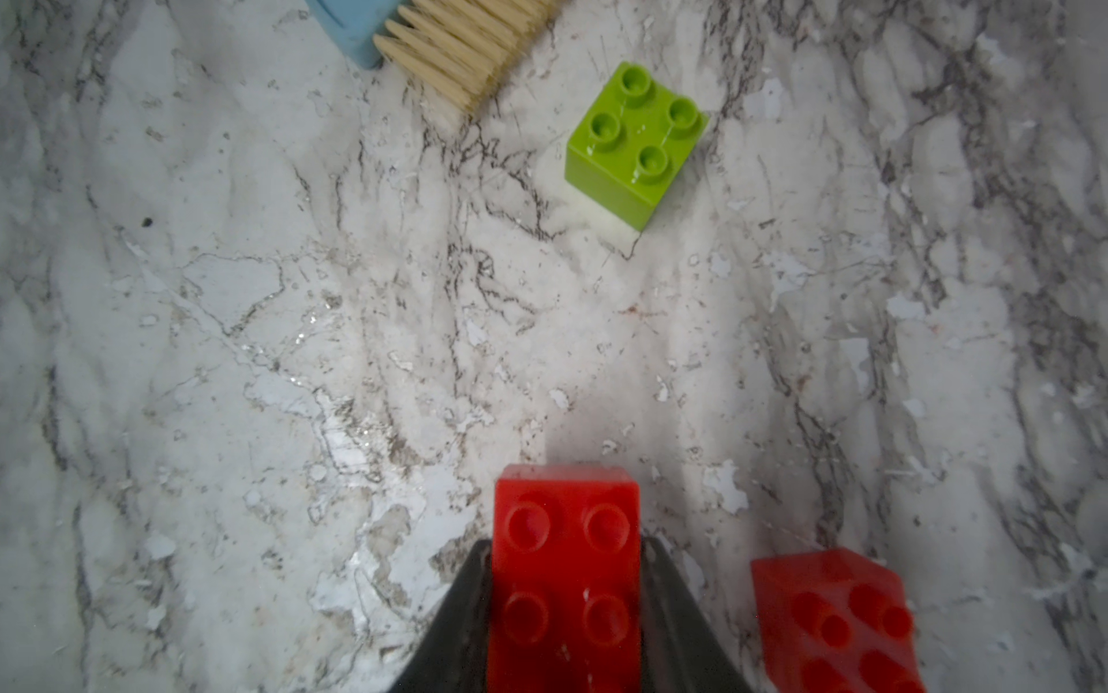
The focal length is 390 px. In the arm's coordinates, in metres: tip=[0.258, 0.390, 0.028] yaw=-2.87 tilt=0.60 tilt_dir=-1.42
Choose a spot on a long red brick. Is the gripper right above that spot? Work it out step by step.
Long red brick: pixel (566, 540)
Where the gripper would land: (559, 565)
Error right in the image ≈ 0.000 m
Error up in the image ≈ 0.009 m
Image right, in the arm's axes = (cos(yaw), sin(yaw)) = (cos(-2.87), sin(-2.87)) = (-0.963, -0.268)
Image up, in the arm's axes = (-sin(yaw), cos(yaw)) = (0.268, -0.963)
Move = error right * image right + error up * image up = 0.000 * (-0.963, -0.268) + 0.009 * (0.268, -0.963) = (0.002, -0.009) m
New position = tip + move = (0.258, 0.390) + (0.002, -0.009) = (0.260, 0.381) m
Length of the move = sqrt(0.002^2 + (-0.009)^2) = 0.009 m
Lined up (within 0.02 m)? 0.009 < 0.02, so yes
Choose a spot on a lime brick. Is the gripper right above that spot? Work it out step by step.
Lime brick: pixel (634, 131)
Where the gripper would land: (559, 565)
Error right in the image ≈ 0.022 m
Error up in the image ≈ 0.111 m
Image right, in the arm's axes = (cos(yaw), sin(yaw)) = (cos(-2.87), sin(-2.87)) = (-0.963, -0.268)
Image up, in the arm's axes = (-sin(yaw), cos(yaw)) = (0.268, -0.963)
Move = error right * image right + error up * image up = 0.022 * (-0.963, -0.268) + 0.111 * (0.268, -0.963) = (0.009, -0.113) m
New position = tip + move = (0.258, 0.390) + (0.009, -0.113) = (0.267, 0.277) m
Length of the move = sqrt(0.009^2 + (-0.113)^2) = 0.113 m
Lined up (within 0.02 m)? 0.113 >= 0.02, so no
